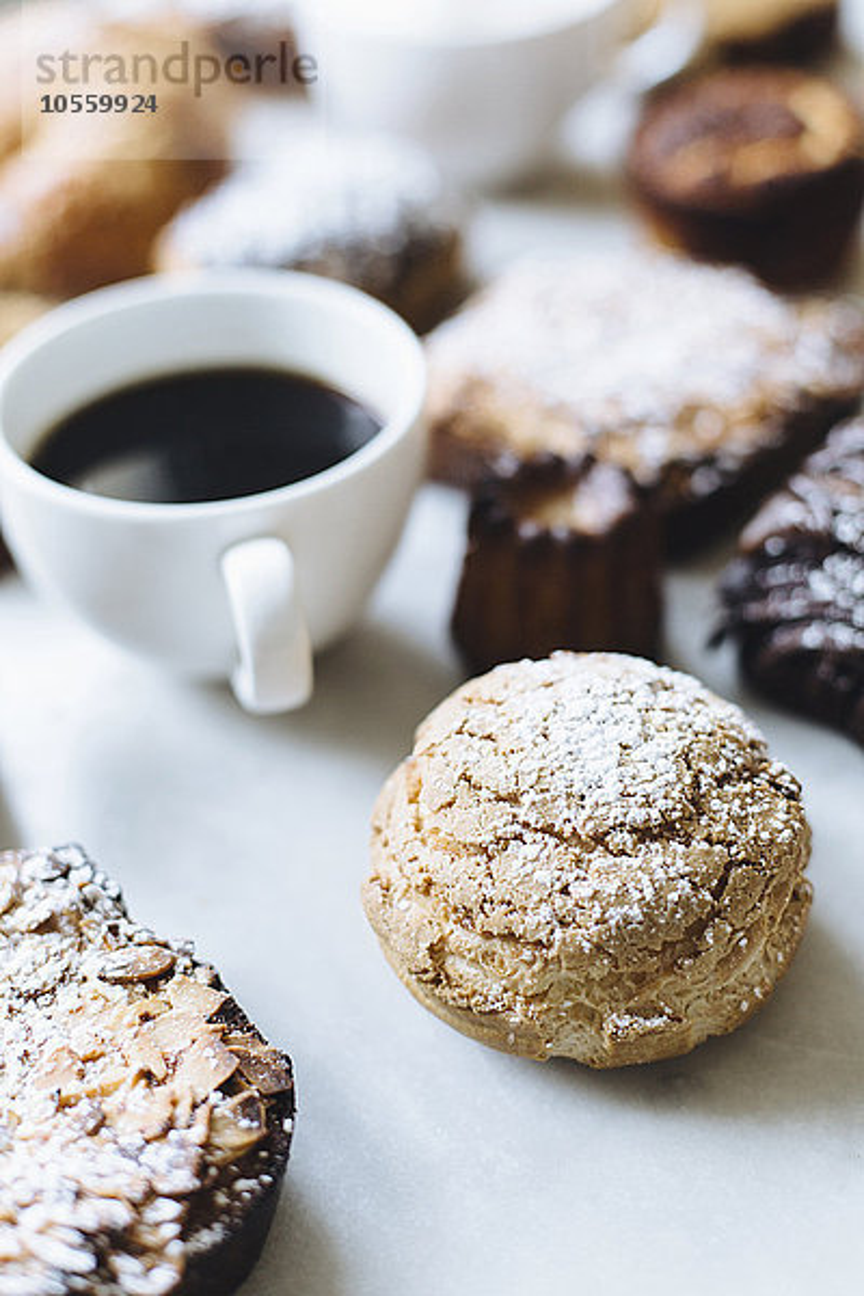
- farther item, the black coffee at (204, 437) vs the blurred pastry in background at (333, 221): The blurred pastry in background.
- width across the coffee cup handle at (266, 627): 0.5 in.
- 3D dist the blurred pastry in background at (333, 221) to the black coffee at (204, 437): 4.4 in.
